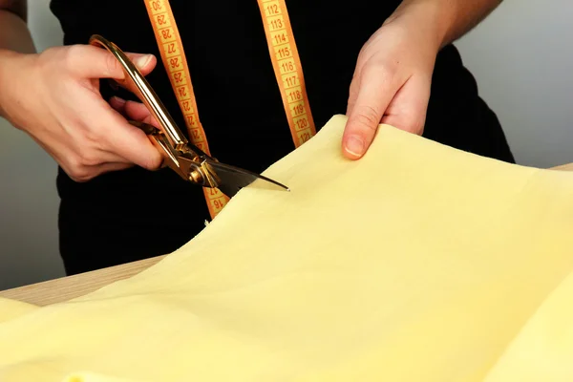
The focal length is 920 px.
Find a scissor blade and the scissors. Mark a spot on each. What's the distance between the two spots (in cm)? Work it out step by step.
Scissor blade: pixel (242, 179), depth ≈ 58.3 cm
Scissors: pixel (178, 141), depth ≈ 60.8 cm
Difference in the image plane ≈ 5.0 cm
Depth difference = 60.8 - 58.3 = 2.5 cm
Total distance = √(difference in the image plane² + depth difference²) = √(5.0² + 2.5²) = 5.6 cm
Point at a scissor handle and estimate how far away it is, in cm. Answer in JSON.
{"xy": [144, 93], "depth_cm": 60.5}
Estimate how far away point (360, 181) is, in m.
0.58
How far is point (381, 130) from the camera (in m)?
0.61
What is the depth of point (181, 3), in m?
0.72
